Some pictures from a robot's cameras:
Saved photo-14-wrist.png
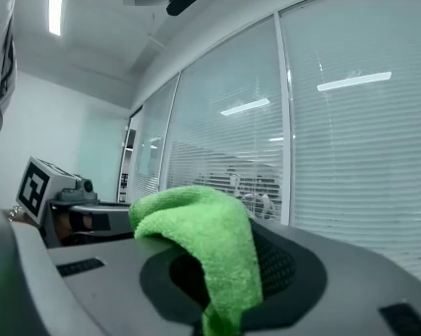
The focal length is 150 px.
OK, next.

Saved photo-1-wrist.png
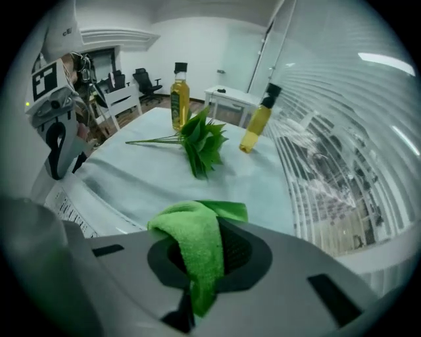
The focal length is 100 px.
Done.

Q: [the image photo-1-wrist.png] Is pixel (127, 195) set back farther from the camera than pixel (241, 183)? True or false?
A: false
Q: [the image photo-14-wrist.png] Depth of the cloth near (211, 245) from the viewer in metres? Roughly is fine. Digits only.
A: 0.07
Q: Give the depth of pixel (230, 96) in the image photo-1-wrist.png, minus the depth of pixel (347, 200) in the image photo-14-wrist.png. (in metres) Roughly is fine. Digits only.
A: 0.64
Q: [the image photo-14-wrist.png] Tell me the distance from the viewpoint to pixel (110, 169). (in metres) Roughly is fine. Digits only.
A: 2.83
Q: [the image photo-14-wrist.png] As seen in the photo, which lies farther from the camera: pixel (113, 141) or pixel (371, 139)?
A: pixel (113, 141)
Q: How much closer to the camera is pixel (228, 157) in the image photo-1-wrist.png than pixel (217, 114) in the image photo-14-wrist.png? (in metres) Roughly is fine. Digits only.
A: 0.61
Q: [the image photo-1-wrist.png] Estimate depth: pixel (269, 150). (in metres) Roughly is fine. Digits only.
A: 0.35
